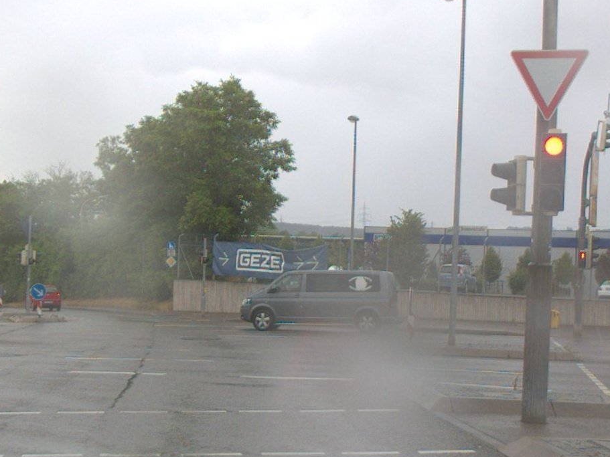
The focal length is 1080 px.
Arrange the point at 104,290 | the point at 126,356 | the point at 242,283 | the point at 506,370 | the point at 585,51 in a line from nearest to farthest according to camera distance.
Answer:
1. the point at 506,370
2. the point at 585,51
3. the point at 126,356
4. the point at 242,283
5. the point at 104,290

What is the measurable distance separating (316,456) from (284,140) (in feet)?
158

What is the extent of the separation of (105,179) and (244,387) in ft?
188

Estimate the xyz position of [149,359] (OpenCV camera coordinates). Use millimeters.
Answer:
(-3049, 2451, 21015)

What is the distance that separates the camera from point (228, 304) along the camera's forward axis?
5006 centimetres

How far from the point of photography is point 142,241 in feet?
207

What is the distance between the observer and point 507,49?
39.9 feet

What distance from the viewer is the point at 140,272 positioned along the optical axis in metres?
65.0

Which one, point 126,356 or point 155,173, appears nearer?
point 126,356

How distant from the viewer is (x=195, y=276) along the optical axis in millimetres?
54219

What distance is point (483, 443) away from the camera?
10.2 m

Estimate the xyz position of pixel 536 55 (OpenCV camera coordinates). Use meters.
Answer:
(2.55, -1.82, 12.13)

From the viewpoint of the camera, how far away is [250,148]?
56896 mm

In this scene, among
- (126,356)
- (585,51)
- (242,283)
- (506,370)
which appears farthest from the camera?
(242,283)

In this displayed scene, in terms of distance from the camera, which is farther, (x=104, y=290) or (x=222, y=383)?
(x=104, y=290)

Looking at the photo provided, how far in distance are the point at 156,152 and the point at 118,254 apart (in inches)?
530

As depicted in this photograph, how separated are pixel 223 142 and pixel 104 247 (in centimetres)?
2589

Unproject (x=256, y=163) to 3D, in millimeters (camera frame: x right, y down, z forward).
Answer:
(-2412, -3072, 54167)

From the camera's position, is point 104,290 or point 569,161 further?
point 104,290

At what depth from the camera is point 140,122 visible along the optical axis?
6287cm

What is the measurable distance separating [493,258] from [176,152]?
4922cm

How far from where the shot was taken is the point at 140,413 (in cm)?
1226

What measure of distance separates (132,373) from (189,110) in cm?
3619
